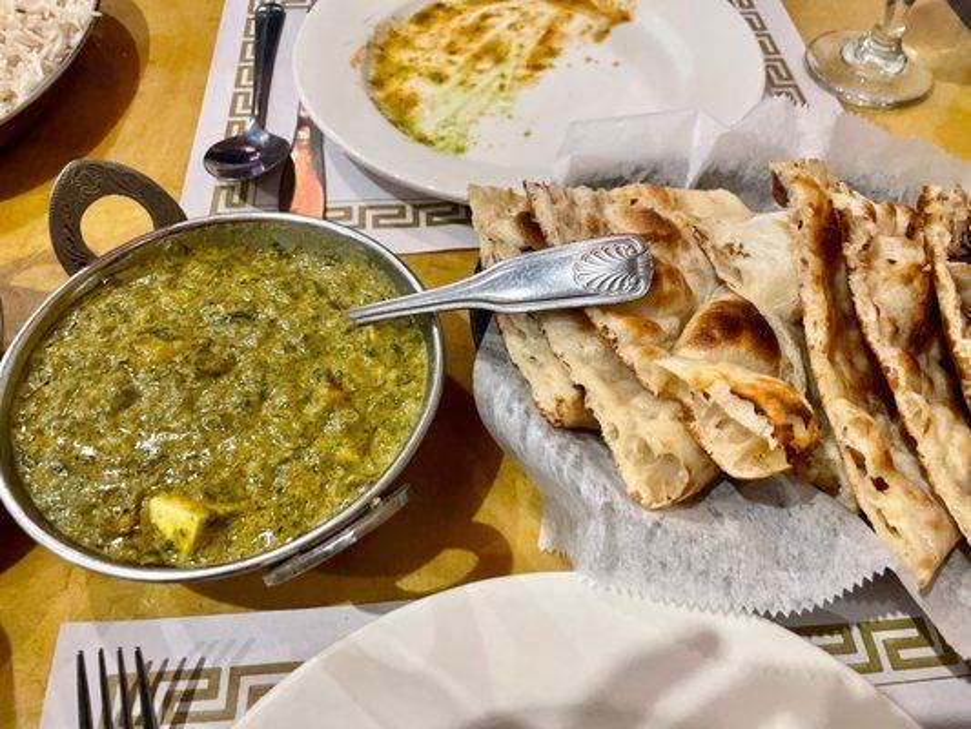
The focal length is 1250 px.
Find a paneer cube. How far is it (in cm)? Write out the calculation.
Location: (179, 520)
Endpoints: (152, 498), (199, 538)
Size in the image = √((199 − 152)² + (538 − 498)²) = 62 px
True size ≈ 2.0 cm
Depth = focal length × true size ÷ size in the image = 1250 × 2.0 ÷ 62 = 40.3 cm
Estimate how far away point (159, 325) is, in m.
0.461
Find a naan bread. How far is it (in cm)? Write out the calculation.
Location: (860, 385)
Endpoints: (784, 166), (922, 582)
Size in the image = √((922 − 784)² + (582 − 166)²) = 438 px
True size ≈ 14.6 cm
Depth = focal length × true size ÷ size in the image = 1250 × 14.6 ÷ 438 = 41.7 cm
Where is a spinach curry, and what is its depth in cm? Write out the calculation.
Location: (215, 400)
Endpoints: (19, 469), (419, 330)
Size in the image = √((419 − 19)² + (469 − 330)²) = 423 px
True size ≈ 14.9 cm
Depth = focal length × true size ÷ size in the image = 1250 × 14.9 ÷ 423 = 44.0 cm
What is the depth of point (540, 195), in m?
0.465
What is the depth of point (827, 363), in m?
0.414
